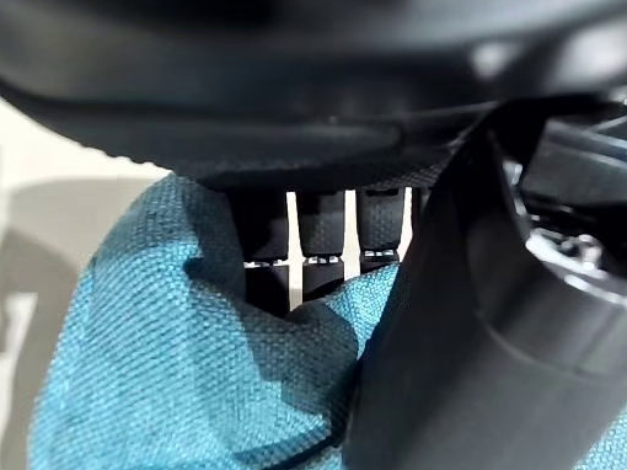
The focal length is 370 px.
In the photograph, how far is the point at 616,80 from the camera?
0.158 ft

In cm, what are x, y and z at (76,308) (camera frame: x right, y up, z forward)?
(-5.2, -1.6, 8.9)

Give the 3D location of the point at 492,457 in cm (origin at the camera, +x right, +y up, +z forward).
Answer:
(3.4, -4.3, 6.9)

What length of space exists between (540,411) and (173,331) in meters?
0.068

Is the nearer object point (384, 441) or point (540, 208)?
point (540, 208)

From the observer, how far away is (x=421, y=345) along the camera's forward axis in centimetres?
6.9

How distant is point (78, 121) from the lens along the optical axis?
0.225ft

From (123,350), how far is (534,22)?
3.55 inches

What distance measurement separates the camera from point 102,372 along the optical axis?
0.081 meters

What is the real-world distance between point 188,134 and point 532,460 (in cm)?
8.8

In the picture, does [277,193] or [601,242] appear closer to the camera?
[601,242]

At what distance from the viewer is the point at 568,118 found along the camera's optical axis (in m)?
0.051

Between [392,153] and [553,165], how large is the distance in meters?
0.028

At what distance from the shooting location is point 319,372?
0.269ft

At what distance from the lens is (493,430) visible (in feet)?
0.211

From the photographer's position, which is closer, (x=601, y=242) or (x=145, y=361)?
(x=601, y=242)

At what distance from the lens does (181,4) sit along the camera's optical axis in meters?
0.051

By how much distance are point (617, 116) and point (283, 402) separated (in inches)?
3.04

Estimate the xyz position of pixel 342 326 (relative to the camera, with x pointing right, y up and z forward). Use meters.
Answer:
(0.007, -0.022, 0.090)

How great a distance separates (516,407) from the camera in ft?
0.194

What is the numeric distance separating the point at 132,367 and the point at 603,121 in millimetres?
92
